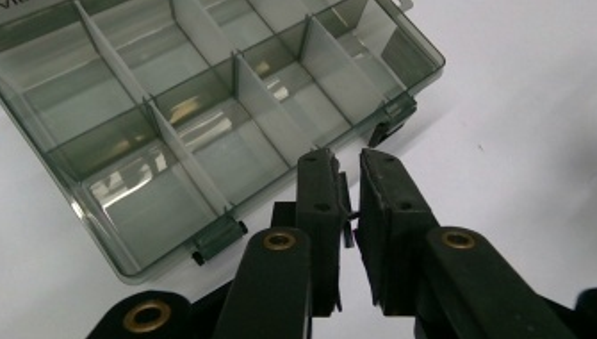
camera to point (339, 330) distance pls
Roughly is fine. 0.19 metres
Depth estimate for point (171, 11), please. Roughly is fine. 0.24 metres
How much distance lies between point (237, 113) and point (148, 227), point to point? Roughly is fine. 0.08 metres
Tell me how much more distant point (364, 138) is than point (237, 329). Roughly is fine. 0.18 metres
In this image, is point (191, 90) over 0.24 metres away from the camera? no
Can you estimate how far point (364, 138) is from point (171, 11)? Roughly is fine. 0.14 metres
